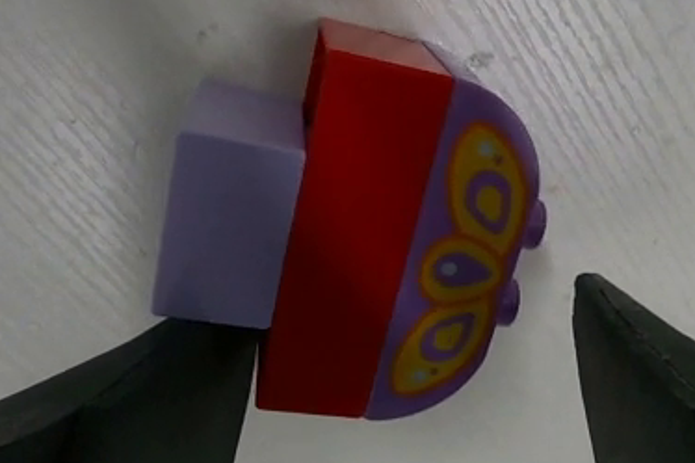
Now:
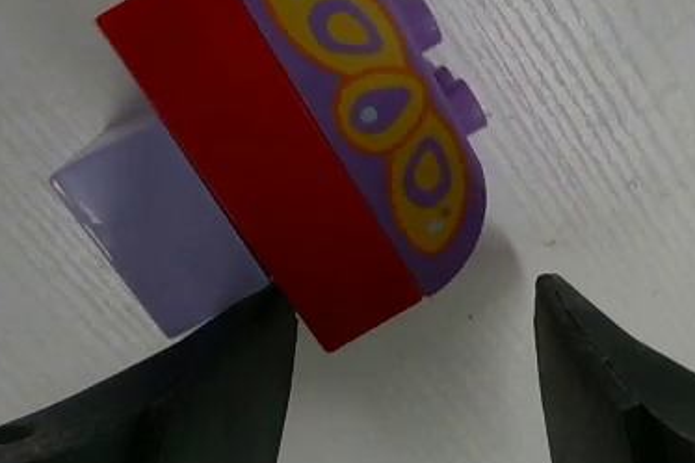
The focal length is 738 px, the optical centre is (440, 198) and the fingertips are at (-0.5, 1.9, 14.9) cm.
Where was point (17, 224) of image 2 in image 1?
[0, 166]
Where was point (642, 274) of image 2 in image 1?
[642, 220]
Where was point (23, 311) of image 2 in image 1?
[9, 257]
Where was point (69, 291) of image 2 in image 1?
[56, 236]
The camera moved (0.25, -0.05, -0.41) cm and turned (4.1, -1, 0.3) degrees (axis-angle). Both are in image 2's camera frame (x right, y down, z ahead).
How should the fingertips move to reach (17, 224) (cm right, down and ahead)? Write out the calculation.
Match in image 1: (0, 166)
Lens distortion: small
Corrected for the turn = (0, 166) rotated by (-4.1, 1, -0.3) degrees = (17, 221)
Shift in y = 221 - 224 = -3 px, too small to triangulate
Depth by eye ≈ 13.9 cm
Right of the camera = (x - centre x) × depth / focal length = (17 - 440) × 13.9 / 738 = -8.0 cm
Down from the camera = (y - centre y) × depth / focal length = (224 - 198) × 13.9 / 738 = 0.5 cm
Offset = (right, down, depth) - fingertips = (-8.0, 0.5, 13.9) - (-0.5, 1.9, 14.9) = (-7.5, -1.4, -1.0) cm
Between the fingers? no
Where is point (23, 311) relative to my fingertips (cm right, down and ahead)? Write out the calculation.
Match in image 1: (9, 257)
Lens distortion: small
Corrected for the turn = (9, 257) rotated by (-4.1, 1, -0.3) degrees = (23, 312)
Shift in y = 312 - 311 = 1 px, too small to triangulate
Depth by eye ≈ 14.4 cm
Right of the camera ≈ -8.3 cm
Down from the camera ≈ 2.2 cm
Offset = (right, down, depth) - fingertips = (-8.3, 2.2, 14.4) - (-0.5, 1.9, 14.9) = (-7.8, 0.3, -0.5) cm
Between the fingers? no
